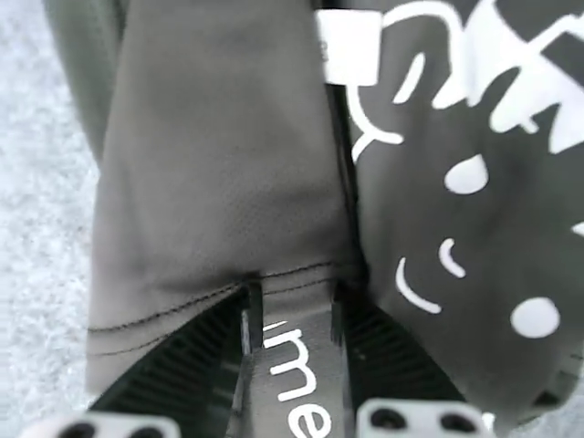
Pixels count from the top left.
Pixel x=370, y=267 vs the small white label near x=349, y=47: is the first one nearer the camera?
no

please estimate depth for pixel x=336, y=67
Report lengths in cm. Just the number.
10.2

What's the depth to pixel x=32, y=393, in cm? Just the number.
15.9

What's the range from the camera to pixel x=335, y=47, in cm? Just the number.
10.1

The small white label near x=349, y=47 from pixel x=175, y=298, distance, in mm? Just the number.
89

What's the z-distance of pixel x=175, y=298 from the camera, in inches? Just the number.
5.2

